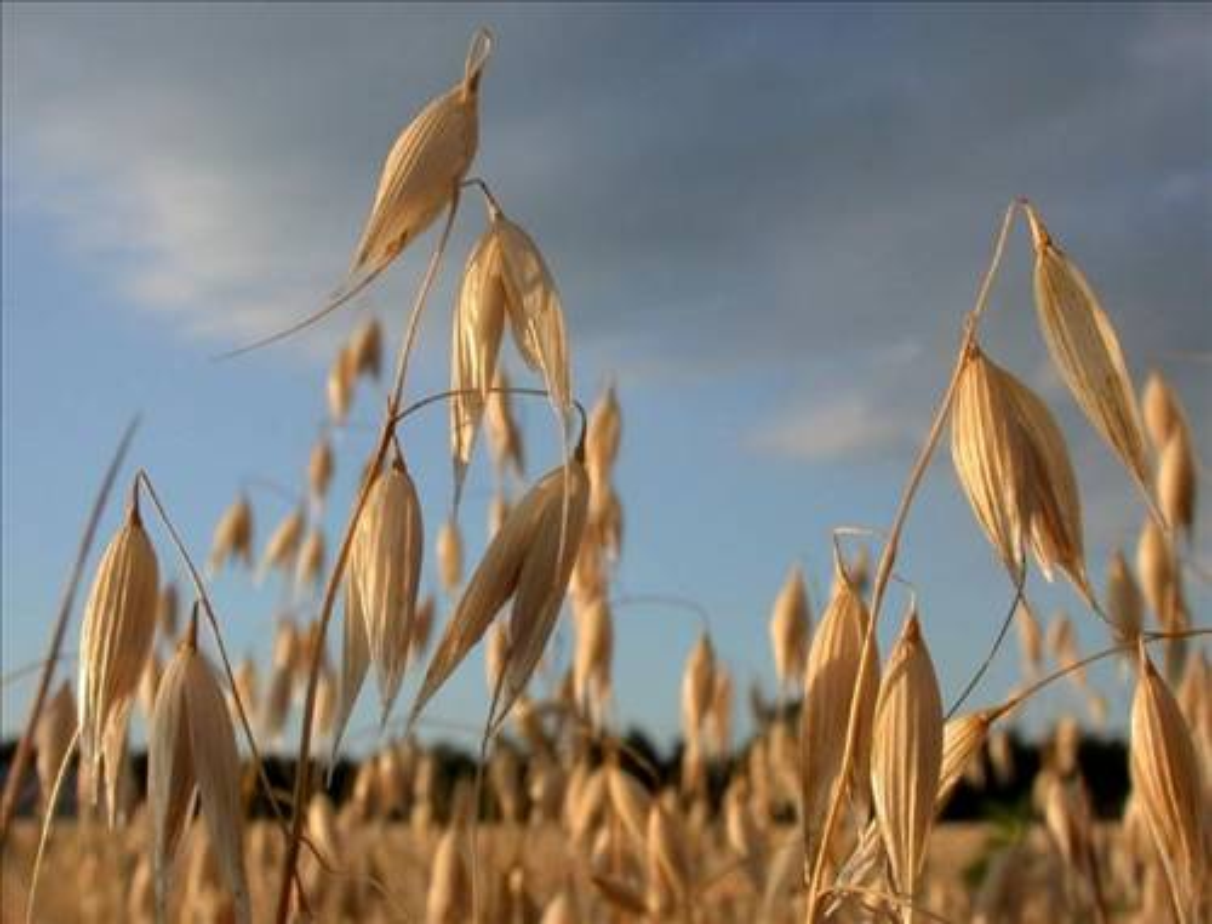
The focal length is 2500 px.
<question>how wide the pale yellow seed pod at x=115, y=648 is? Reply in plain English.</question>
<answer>Just about 0.006 m.</answer>
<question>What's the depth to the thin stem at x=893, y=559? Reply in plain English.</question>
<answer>Close to 0.197 m.</answer>
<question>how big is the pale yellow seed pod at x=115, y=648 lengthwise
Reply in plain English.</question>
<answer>around 0.026 m</answer>
